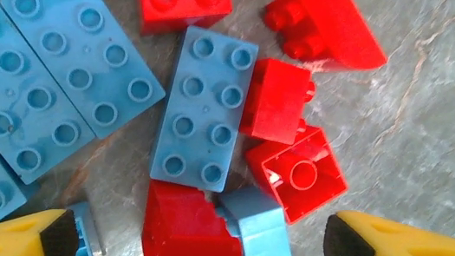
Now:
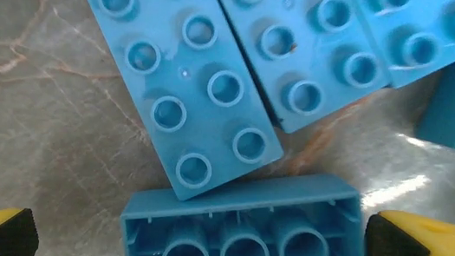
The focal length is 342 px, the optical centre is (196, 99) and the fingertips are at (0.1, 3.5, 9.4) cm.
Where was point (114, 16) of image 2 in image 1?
out of view
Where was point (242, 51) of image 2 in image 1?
out of view
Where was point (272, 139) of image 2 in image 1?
[14, 191]
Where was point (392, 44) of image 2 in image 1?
[89, 111]
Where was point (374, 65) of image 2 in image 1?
[73, 129]
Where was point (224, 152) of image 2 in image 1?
out of view
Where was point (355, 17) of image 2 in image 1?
[60, 95]
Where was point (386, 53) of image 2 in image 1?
[87, 117]
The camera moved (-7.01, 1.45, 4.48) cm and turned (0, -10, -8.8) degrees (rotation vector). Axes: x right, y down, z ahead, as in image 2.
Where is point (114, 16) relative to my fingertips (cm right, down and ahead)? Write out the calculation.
Same point in image 1: out of view, so can't triangulate
Depth ~ 8.6 cm
Right of the camera = (x - centre x) * depth / focal length = (114 - 196) * 8.6 / 342 = -2.1 cm
Down from the camera = (y - centre y) * depth / focal length = (16 - 99) * 8.6 / 342 = -2.1 cm
From the fingertips = (right, down, depth) - fingertips = (-2.1, -2.1, 8.6) - (0.1, 3.5, 9.4) = (-2.2, -5.6, -0.8) cm
Between the fingers? no
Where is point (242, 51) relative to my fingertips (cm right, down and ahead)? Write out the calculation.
Same point in image 1: out of view, so can't triangulate
Depth ~ 9.5 cm
Right of the camera = (x - centre x) * depth / focal length = (242 - 196) * 9.5 / 342 = 1.3 cm
Down from the camera = (y - centre y) * depth / focal length = (51 - 99) * 9.5 / 342 = -1.3 cm
From the fingertips = (right, down, depth) - fingertips = (1.3, -1.3, 9.5) - (0.1, 3.5, 9.4) = (1.2, -4.8, 0.1) cm
Between the fingers? no
